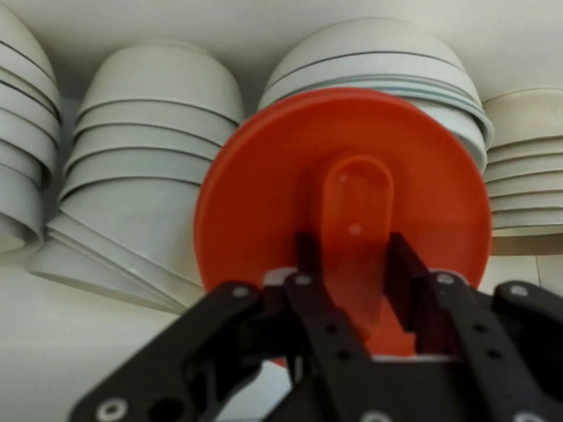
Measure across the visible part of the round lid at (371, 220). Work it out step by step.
Actual size ≈ 12.0 cm
Edge pixels: (215, 160), (486, 264)
Size in pixels = √((486 − 215)² + (264 − 160)²) = 290 px
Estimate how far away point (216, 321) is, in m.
0.106
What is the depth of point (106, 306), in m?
0.400
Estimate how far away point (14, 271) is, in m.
0.382
